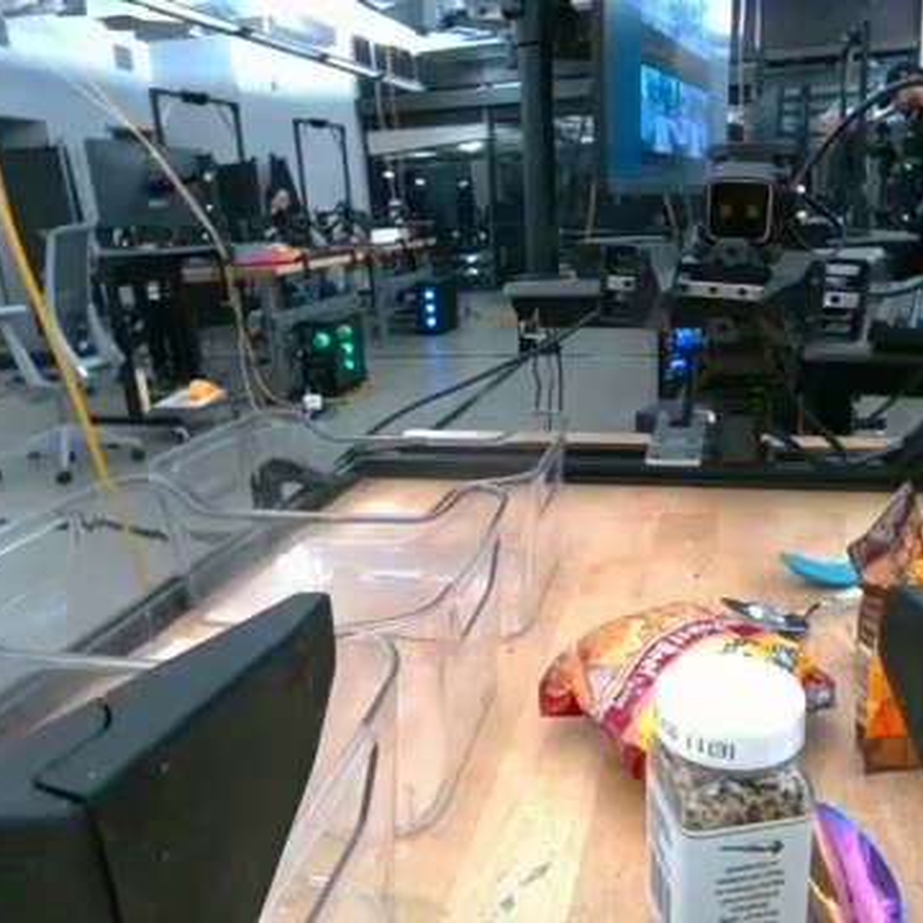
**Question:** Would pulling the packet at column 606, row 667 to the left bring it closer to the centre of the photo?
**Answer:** Yes

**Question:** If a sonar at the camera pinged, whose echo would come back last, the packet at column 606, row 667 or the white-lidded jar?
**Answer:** The packet

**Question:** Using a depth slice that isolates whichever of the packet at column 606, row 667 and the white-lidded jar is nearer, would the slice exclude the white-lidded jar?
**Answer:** No

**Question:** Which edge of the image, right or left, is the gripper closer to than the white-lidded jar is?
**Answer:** Left

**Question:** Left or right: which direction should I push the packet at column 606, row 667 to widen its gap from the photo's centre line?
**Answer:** Right

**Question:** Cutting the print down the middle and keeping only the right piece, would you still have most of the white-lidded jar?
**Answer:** Yes

